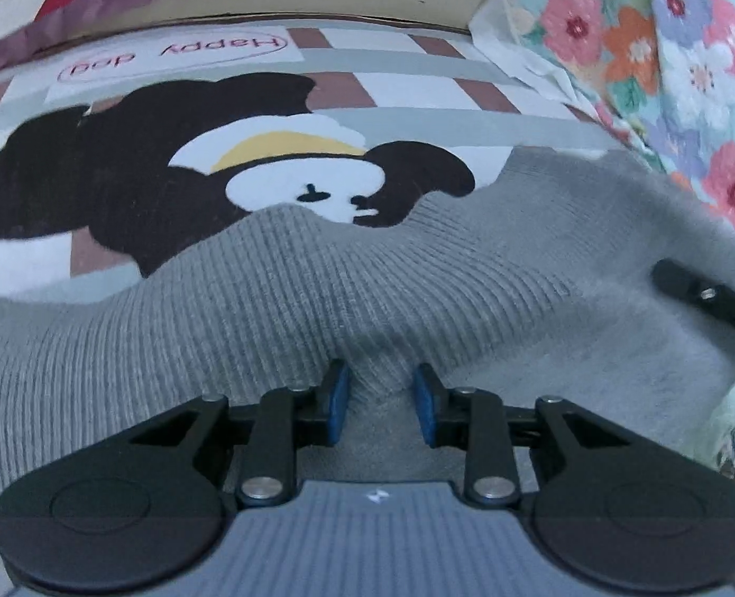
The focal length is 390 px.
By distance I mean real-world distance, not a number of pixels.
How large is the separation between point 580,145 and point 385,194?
1.116 feet

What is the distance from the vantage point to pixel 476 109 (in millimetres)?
411

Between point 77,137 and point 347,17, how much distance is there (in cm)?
40.7

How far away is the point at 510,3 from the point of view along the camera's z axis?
1.619 ft

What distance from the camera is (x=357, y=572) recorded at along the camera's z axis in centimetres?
4.6

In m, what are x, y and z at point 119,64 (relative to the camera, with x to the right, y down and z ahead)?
(-0.274, -0.253, 0.314)

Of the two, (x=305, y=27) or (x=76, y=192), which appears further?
(x=305, y=27)

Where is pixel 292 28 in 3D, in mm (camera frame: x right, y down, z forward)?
(-98, -344, 417)

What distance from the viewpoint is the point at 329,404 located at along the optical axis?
0.103m

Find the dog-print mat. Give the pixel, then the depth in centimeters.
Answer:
(159, 129), 27.8 centimeters

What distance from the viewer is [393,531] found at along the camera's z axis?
53mm

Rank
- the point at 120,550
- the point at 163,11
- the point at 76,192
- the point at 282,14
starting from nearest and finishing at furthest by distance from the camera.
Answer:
the point at 120,550 < the point at 76,192 < the point at 163,11 < the point at 282,14

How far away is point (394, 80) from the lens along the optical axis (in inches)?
15.63

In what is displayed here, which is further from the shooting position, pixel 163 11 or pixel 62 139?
pixel 163 11

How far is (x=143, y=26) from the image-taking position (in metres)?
0.360

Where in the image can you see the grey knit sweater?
(319,293)

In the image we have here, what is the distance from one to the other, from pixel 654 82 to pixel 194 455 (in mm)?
781

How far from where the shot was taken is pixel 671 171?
448mm

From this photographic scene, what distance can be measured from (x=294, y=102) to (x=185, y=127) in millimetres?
105
